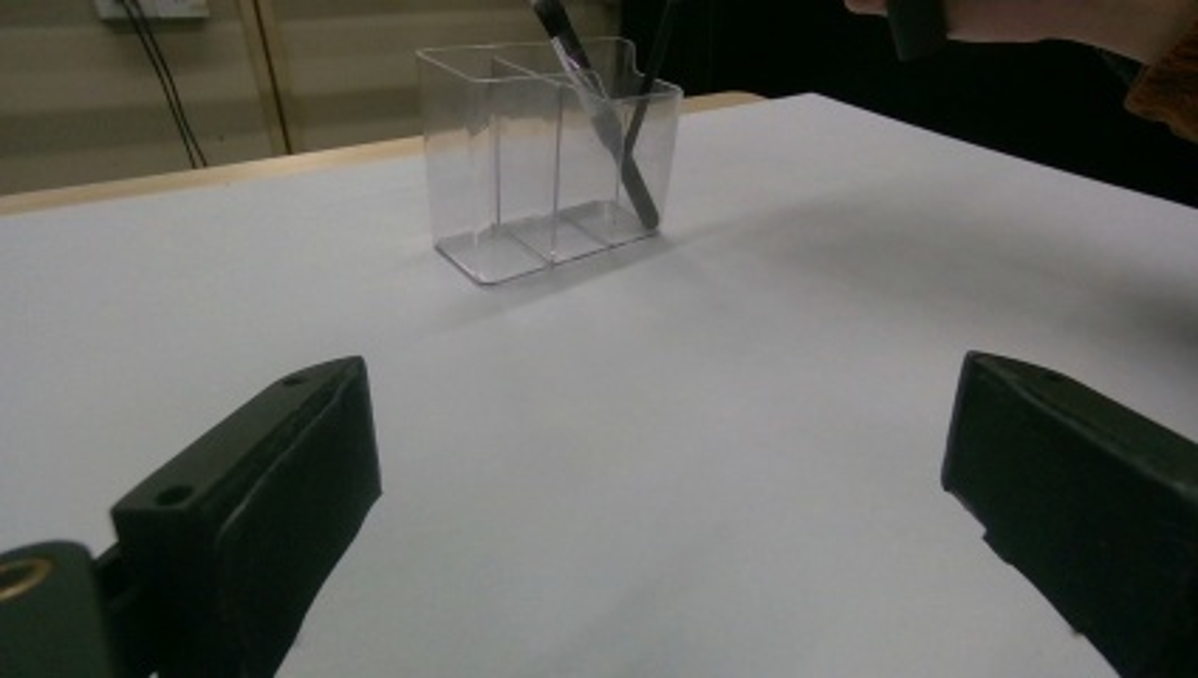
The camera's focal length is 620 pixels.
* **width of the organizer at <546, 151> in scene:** 0.13 m
